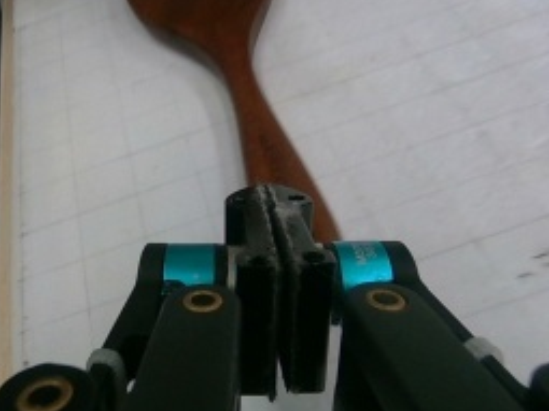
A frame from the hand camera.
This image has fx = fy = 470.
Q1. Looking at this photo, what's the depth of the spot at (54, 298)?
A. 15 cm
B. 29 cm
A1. A.

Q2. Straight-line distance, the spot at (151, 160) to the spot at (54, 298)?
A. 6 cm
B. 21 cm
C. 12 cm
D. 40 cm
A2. A.

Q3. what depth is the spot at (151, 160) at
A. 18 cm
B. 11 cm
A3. A.

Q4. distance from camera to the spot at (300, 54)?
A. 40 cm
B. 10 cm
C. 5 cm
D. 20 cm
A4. D.

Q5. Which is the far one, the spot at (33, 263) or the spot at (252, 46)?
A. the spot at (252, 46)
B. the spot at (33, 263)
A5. A.

